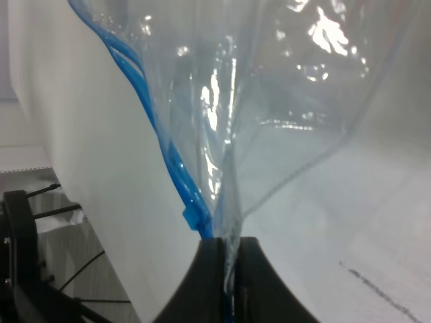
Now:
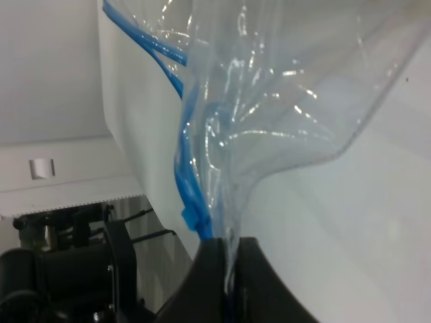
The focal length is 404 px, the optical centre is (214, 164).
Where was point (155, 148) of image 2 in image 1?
[62, 115]
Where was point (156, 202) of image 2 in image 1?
[62, 173]
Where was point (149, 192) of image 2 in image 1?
[55, 162]
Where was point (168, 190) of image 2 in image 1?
[75, 161]
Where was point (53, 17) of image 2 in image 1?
out of view
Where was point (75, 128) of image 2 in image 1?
out of view
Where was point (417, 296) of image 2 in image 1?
[302, 269]
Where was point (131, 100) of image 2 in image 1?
[39, 61]
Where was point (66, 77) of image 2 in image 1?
out of view
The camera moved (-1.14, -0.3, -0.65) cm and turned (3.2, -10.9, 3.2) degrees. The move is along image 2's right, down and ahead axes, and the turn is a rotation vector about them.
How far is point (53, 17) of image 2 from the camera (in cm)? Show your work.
Same point in image 1: out of view, so can't triangulate
Estimated depth ≈ 73.9 cm
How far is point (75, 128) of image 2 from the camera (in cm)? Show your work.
Same point in image 1: out of view, so can't triangulate
Estimated depth ≈ 93.1 cm
